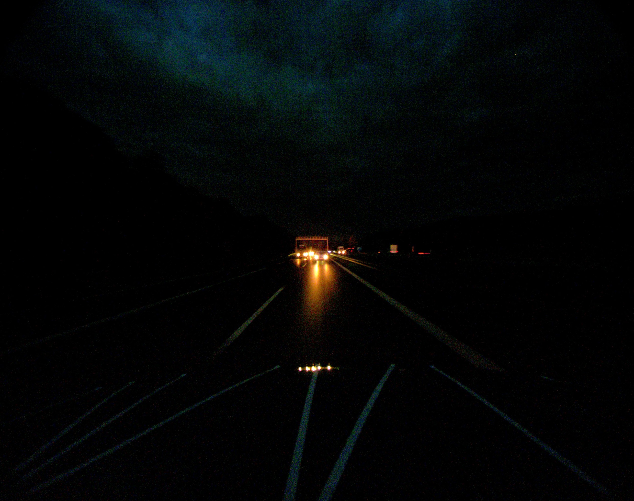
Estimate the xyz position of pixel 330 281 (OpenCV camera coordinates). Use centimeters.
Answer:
(67, 152, 1187)

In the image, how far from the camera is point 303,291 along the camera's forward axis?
9.18m

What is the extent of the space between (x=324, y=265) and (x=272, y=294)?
16169mm

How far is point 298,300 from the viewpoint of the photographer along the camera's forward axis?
7.54 meters

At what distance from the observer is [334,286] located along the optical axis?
33.4 feet

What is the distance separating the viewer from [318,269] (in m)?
19.5

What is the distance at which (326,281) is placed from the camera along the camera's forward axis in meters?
11.8

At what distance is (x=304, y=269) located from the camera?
19.4 m

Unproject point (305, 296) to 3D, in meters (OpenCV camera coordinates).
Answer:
(-0.47, 1.58, 8.16)

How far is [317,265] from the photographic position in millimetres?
23552

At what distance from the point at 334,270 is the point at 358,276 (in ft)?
14.3

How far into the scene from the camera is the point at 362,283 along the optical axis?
35.9ft

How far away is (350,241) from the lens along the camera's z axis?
2300cm

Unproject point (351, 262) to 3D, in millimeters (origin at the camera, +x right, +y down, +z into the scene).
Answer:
(3656, 996, 24379)
